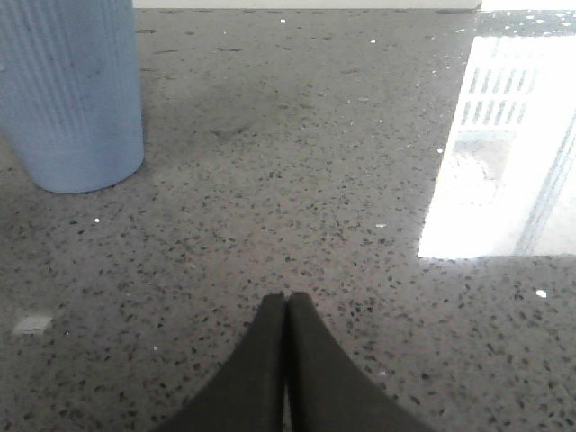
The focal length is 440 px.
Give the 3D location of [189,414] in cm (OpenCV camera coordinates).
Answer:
(-1.4, 2.9, 6.2)

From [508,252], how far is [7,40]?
0.702ft

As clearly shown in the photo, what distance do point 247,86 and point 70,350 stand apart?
230 mm

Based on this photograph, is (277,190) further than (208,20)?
No

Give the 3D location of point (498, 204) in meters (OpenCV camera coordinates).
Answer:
(0.100, -0.001, 0.215)

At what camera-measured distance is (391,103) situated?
307 mm

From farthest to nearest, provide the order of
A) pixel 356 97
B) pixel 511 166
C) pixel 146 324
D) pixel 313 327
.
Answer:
1. pixel 356 97
2. pixel 511 166
3. pixel 146 324
4. pixel 313 327

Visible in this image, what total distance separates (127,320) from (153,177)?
0.303 feet

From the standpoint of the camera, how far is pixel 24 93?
0.179m

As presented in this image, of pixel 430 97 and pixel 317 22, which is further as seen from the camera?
pixel 317 22

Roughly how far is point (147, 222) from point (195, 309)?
0.058m

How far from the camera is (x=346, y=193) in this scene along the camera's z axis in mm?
221

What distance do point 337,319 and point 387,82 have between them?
0.233m

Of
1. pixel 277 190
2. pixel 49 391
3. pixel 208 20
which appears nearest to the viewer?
pixel 49 391

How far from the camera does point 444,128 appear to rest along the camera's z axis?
279 millimetres

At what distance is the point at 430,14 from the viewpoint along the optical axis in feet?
1.617

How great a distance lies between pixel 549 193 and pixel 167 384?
0.200 metres

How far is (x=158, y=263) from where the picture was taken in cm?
17.9

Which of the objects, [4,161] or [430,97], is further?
[430,97]

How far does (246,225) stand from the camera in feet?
0.653

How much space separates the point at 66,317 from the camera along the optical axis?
0.515 ft

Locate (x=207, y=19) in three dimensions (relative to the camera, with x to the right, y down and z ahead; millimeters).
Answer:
(-88, -196, 465)

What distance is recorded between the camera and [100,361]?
0.143 metres
